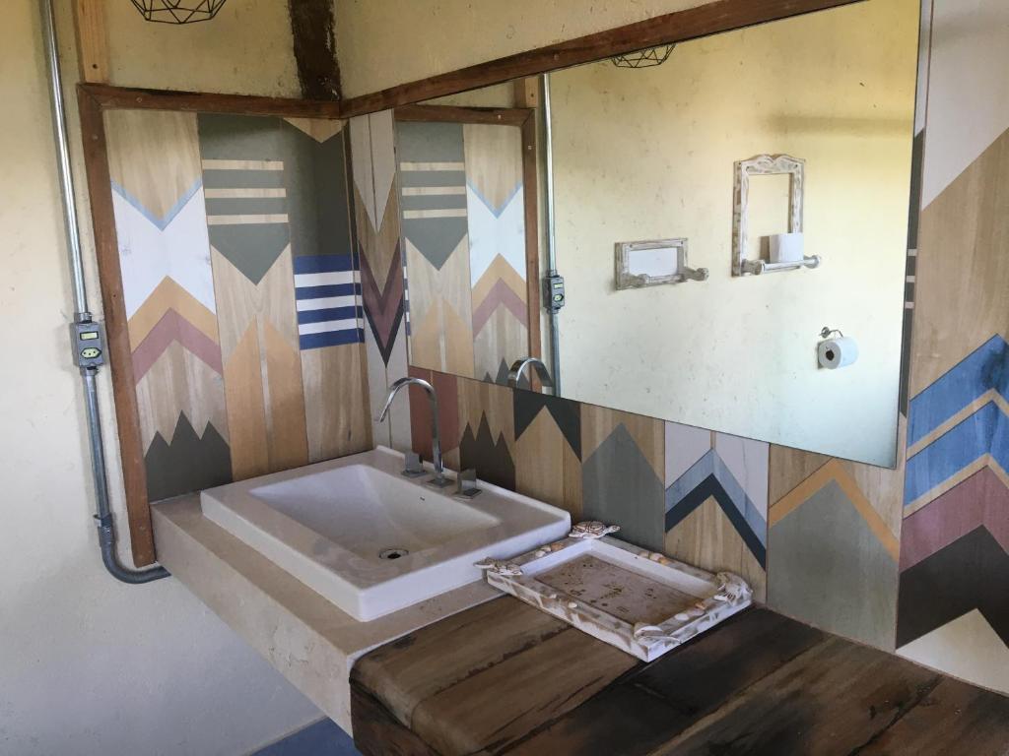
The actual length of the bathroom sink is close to 2 ft.
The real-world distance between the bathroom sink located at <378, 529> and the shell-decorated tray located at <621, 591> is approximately 2 ft.
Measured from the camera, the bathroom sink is 8 ft away.
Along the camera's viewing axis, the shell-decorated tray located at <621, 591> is 6 ft out.
